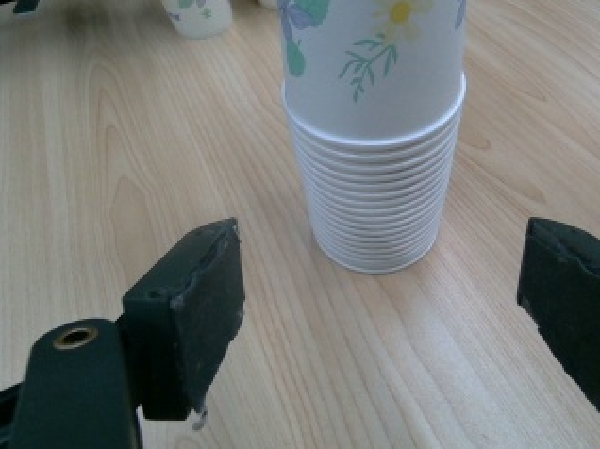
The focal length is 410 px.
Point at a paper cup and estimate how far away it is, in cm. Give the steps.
Position in the image: (202, 23)
Opposite edges: (168, 16), (231, 16)
Apparent span = 231 - 168 = 63 px
True span ≈ 5.2 cm
Distance = focal length · true span / apparent span = 410 · 5.2 / 63 = 33.8 cm
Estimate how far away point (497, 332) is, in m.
0.197
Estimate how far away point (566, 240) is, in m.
0.084
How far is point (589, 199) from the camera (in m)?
0.238
